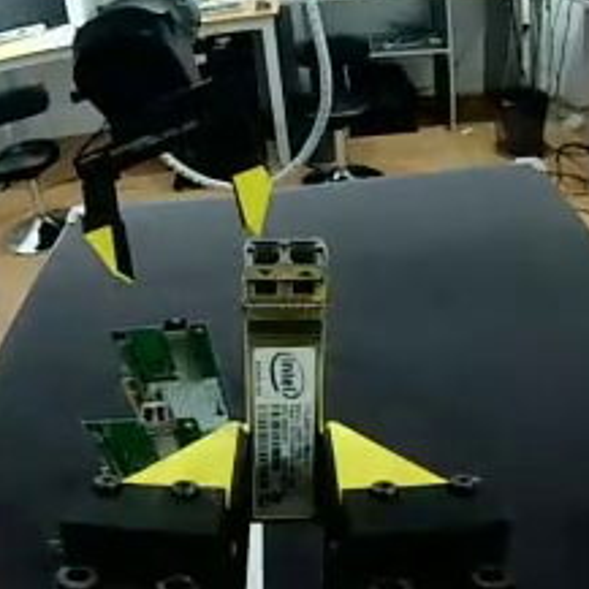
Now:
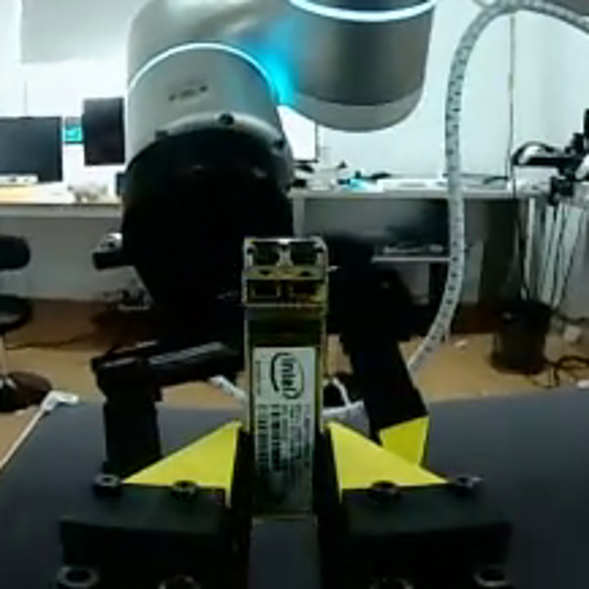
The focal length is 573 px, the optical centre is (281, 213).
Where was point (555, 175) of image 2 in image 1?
out of view
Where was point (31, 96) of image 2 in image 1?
out of view
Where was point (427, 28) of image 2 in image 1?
out of view
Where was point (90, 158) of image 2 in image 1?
out of view
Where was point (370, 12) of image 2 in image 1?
out of view
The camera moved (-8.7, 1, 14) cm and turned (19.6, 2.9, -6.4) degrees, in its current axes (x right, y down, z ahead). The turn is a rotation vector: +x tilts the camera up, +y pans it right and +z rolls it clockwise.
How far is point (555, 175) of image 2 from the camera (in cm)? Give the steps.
Match in image 1: out of view, so can't triangulate
Depth by eye: about 233.9 cm
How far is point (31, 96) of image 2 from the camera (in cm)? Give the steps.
Match in image 1: out of view, so can't triangulate
Depth by eye: about 295.0 cm
